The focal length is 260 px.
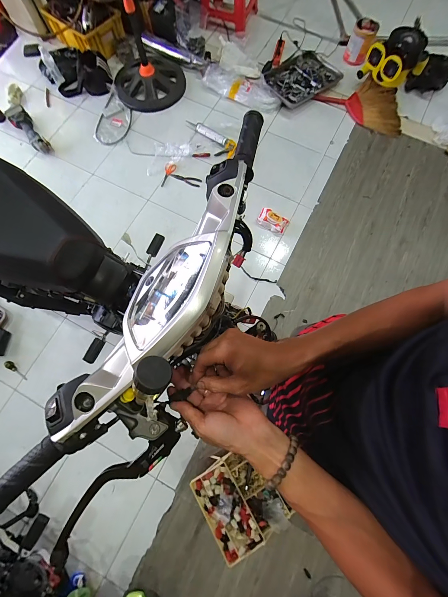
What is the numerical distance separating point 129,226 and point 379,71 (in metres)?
1.77

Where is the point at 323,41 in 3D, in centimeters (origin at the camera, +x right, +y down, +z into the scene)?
(71.9, -184.5, 185.8)

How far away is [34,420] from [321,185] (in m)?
2.06

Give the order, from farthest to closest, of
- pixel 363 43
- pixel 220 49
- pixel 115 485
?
pixel 220 49, pixel 363 43, pixel 115 485

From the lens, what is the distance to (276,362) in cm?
30.4

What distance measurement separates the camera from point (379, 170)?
5.387 ft

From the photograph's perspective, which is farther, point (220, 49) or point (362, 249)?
point (220, 49)

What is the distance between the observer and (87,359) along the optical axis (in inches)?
40.62

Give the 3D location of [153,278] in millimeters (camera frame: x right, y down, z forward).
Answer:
(-97, -27, 358)

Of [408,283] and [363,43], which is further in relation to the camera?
[363,43]

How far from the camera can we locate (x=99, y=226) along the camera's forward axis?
1.58 meters

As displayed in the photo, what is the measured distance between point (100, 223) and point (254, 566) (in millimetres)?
1901

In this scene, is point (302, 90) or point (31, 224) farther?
point (302, 90)

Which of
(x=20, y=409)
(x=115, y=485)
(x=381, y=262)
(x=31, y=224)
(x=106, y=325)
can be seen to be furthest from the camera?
(x=381, y=262)

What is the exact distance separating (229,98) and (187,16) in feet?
1.88

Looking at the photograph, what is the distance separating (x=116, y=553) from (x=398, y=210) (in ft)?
7.45

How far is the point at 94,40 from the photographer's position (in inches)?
70.12

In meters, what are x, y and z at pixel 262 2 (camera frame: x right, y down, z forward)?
(0.288, -2.211, 1.933)

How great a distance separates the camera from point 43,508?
3.851 feet

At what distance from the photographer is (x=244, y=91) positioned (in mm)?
1766

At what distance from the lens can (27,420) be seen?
1.29 m

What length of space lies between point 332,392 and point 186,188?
5.030 ft

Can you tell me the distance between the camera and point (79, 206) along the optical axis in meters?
1.63
